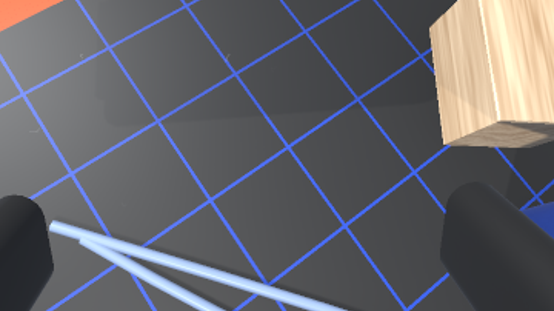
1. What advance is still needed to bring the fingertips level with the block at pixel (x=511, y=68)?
About 4.7 in.
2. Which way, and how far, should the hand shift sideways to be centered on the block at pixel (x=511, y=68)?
4.9 in right.
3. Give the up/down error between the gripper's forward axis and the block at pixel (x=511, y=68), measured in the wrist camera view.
0.4 in up.
